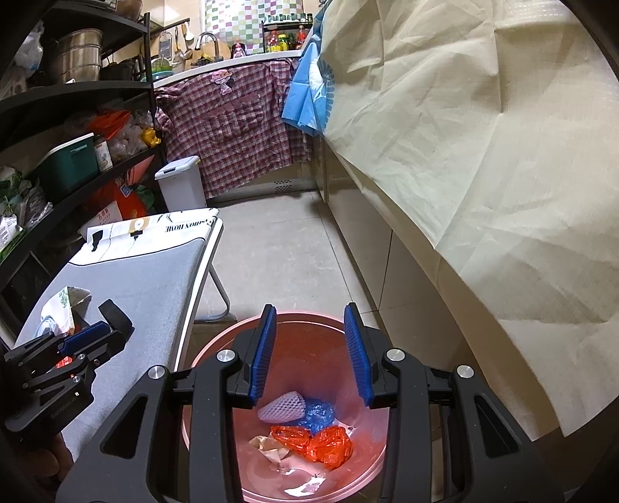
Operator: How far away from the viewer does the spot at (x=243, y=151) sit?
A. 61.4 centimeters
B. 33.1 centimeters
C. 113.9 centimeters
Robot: C.
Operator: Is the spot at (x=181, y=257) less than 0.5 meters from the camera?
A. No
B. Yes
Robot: B.
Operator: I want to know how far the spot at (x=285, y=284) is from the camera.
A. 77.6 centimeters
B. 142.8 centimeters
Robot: A.
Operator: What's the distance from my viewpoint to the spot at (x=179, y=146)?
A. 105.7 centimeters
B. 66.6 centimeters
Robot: A.
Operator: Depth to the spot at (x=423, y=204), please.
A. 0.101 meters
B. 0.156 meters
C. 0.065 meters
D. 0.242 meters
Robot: B.
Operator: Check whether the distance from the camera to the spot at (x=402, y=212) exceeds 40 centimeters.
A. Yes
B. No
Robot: B.
